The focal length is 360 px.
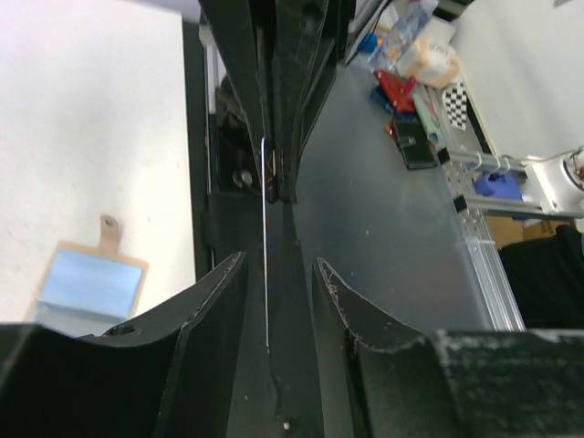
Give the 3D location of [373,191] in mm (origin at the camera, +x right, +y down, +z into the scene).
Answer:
(154, -59, 663)

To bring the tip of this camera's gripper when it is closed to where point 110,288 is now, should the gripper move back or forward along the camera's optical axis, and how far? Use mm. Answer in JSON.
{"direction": "forward", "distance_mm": 266}

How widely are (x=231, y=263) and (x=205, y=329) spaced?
0.163 feet

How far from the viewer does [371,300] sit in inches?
22.21

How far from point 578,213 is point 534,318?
0.959ft

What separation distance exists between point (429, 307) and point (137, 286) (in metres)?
0.460

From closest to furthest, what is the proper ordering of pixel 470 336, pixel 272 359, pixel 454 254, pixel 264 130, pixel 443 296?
pixel 470 336 → pixel 264 130 → pixel 272 359 → pixel 443 296 → pixel 454 254

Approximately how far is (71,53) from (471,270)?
0.773 meters

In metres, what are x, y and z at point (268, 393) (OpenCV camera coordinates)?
(-0.027, 0.213, 0.446)

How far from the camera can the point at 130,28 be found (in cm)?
59.1

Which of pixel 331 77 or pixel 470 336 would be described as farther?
pixel 331 77

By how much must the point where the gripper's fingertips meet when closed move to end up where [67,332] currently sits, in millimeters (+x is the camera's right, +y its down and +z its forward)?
(-236, 101, 234)

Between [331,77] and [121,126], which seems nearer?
[331,77]

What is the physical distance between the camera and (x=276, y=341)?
477mm

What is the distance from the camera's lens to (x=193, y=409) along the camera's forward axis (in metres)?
0.075

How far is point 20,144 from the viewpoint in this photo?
446 millimetres

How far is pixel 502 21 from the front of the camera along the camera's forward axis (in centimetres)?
225.7

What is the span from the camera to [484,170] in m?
0.824

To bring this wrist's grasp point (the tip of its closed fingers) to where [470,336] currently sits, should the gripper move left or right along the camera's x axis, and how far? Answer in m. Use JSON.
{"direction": "right", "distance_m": 0.022}

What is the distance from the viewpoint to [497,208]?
764 mm

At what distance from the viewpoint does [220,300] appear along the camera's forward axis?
99 millimetres

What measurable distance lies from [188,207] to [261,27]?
39.2cm

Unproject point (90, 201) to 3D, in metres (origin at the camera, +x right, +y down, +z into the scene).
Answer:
(-0.253, -0.028, 0.453)

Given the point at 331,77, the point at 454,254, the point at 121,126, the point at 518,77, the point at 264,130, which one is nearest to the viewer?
the point at 264,130

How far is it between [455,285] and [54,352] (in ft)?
2.321

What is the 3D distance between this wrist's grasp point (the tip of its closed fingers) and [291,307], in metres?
0.370

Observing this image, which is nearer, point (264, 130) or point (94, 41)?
point (264, 130)
